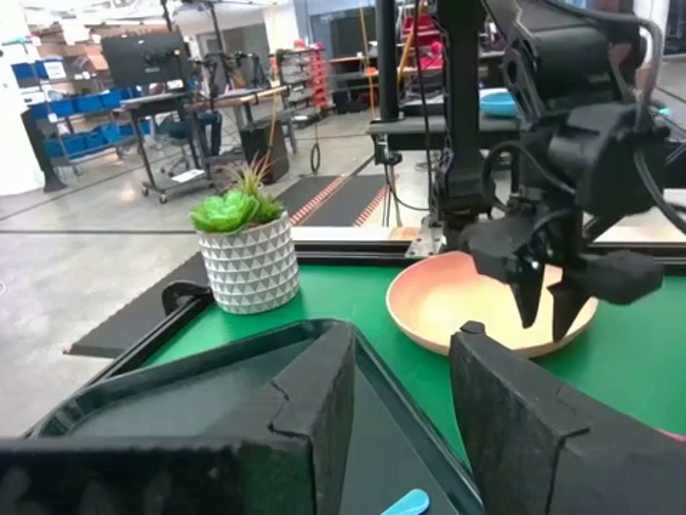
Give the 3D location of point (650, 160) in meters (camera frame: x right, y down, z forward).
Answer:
(0.217, -0.068, 0.316)

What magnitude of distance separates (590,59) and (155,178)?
214.08 inches

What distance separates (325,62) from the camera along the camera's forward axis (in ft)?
18.504

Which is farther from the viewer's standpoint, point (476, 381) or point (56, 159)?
point (56, 159)

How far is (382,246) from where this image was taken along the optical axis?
31.94 inches

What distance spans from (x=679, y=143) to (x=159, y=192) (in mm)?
4750

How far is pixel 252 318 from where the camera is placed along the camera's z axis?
68.3cm

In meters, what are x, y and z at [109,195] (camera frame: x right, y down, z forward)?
(-2.636, -0.701, 5.308)

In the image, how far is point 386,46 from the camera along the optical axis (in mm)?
1005

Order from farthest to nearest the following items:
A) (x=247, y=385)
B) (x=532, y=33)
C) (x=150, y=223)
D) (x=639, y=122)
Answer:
1. (x=150, y=223)
2. (x=247, y=385)
3. (x=532, y=33)
4. (x=639, y=122)

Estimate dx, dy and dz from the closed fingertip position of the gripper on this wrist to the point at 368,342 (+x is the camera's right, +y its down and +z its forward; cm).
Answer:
(1.5, 7.9, 43.2)

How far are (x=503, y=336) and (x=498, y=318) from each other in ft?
0.136

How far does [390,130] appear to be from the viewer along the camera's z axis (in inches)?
45.33

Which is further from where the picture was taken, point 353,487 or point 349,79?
point 349,79

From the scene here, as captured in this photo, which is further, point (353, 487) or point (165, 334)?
point (165, 334)

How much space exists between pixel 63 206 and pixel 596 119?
5867mm

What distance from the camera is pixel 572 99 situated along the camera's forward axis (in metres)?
0.371

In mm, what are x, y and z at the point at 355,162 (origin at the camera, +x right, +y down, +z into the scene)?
(133, -1015, 4970)

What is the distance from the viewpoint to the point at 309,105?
18.937 ft

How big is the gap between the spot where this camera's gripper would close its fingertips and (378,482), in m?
0.334

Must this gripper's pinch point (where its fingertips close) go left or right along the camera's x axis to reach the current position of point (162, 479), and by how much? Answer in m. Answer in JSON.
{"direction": "left", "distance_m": 0.028}

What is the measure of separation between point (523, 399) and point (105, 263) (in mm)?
3914

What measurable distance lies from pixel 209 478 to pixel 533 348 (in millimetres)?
499

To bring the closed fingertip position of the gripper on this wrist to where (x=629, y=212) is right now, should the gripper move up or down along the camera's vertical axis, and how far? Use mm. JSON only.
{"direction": "up", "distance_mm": 53}

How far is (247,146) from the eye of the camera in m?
4.812

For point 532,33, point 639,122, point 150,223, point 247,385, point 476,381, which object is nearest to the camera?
point 476,381

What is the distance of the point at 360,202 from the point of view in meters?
3.703
